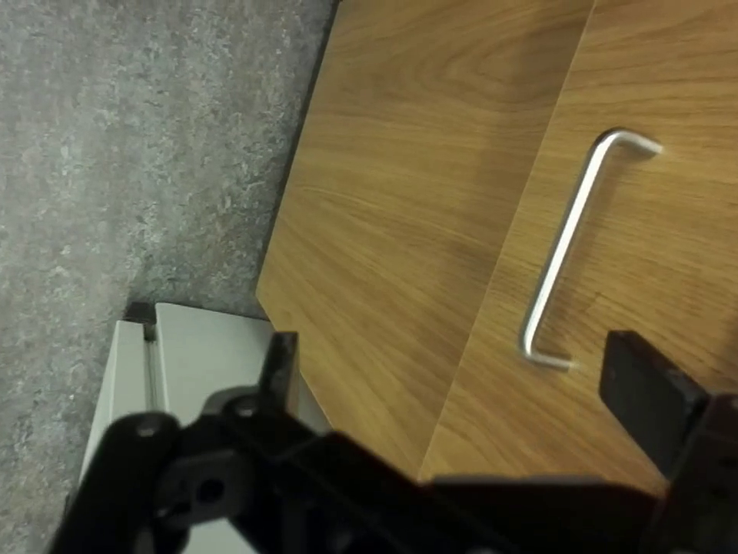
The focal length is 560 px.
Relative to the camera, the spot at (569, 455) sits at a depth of 25.7 cm.
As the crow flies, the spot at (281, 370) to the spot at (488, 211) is 26.3 cm.
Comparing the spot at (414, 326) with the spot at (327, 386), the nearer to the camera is the spot at (414, 326).
